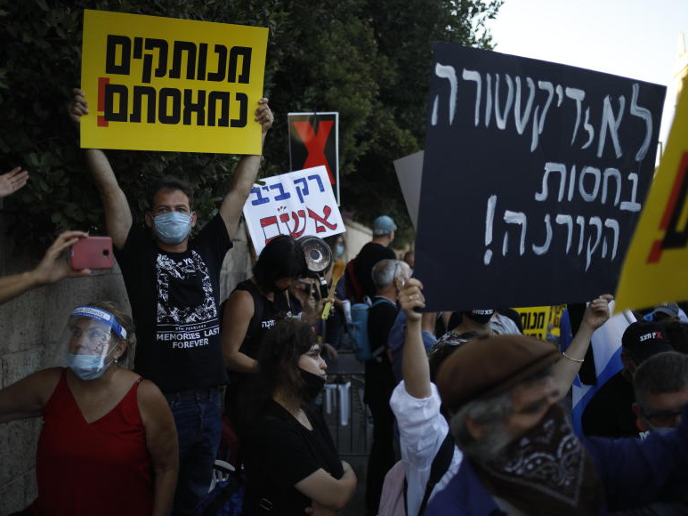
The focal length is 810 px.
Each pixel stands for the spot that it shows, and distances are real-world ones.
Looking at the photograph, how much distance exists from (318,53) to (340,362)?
4.62m

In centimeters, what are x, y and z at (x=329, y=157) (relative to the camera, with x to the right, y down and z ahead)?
(-15, -109, 871)

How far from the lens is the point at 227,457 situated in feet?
16.5

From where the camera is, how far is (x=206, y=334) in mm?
3954

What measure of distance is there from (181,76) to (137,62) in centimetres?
22

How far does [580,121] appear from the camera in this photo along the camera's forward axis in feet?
10.7

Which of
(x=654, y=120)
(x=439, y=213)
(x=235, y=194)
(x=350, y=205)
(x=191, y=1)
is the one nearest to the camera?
(x=439, y=213)

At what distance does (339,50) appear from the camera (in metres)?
11.6

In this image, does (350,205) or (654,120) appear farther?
(350,205)

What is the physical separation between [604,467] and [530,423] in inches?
12.5

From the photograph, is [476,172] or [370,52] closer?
[476,172]

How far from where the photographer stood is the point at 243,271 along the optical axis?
34.7ft

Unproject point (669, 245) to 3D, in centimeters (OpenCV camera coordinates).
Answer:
(87, -3, 217)

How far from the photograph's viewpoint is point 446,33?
54.8 feet

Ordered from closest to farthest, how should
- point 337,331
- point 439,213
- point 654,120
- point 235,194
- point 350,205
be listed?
1. point 439,213
2. point 654,120
3. point 235,194
4. point 337,331
5. point 350,205

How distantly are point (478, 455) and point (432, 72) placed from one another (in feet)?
4.66

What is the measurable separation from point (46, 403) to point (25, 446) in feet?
4.12

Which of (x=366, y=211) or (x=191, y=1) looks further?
(x=366, y=211)

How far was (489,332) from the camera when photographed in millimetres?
4327

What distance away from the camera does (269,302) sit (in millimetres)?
4822

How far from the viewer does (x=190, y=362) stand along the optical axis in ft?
12.7

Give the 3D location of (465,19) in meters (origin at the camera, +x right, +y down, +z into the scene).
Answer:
(2.57, -5.08, 17.25)

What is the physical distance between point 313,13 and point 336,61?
0.98 m
